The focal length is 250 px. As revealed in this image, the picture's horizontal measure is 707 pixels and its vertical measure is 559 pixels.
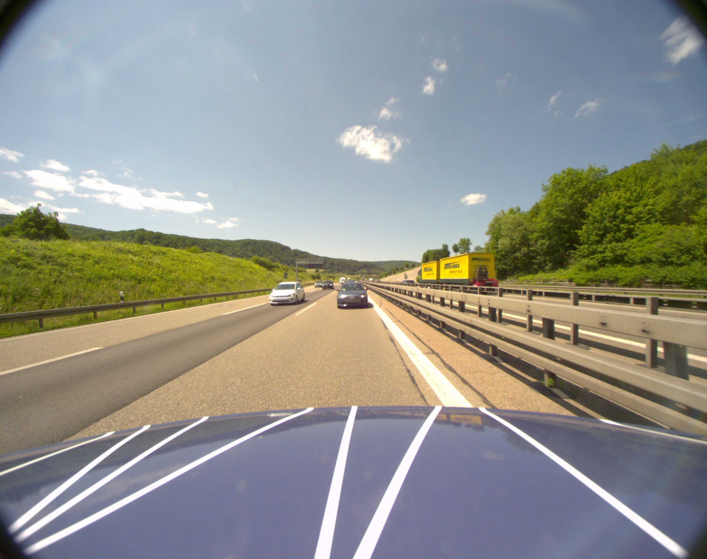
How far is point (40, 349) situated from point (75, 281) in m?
11.4

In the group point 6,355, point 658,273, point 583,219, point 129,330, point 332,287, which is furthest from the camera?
point 332,287

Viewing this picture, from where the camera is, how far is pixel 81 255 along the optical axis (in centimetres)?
1779

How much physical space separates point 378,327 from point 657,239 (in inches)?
1017

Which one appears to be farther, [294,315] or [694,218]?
[694,218]

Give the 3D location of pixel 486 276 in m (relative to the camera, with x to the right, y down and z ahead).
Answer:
(11.63, -0.46, 21.92)

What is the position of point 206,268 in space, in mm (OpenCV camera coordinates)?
(-18454, -1752, 30824)

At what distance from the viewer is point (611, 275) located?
2142cm

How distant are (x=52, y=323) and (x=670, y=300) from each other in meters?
32.9

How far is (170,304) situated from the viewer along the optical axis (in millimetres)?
17062

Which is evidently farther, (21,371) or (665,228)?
(665,228)

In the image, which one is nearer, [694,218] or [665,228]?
[694,218]

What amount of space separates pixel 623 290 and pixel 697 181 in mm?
10830

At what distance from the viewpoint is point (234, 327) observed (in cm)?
960

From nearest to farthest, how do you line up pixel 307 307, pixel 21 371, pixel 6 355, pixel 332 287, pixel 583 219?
1. pixel 21 371
2. pixel 6 355
3. pixel 307 307
4. pixel 583 219
5. pixel 332 287

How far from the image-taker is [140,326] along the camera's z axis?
1060 centimetres

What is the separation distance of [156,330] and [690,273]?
101 ft

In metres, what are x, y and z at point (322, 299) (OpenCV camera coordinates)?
(-2.85, 1.51, 22.03)

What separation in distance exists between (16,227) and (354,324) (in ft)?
129

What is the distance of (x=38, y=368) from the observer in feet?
17.6

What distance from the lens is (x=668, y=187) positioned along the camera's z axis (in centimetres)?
1991

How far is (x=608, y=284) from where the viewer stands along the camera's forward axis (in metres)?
22.1

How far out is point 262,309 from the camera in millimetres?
15349
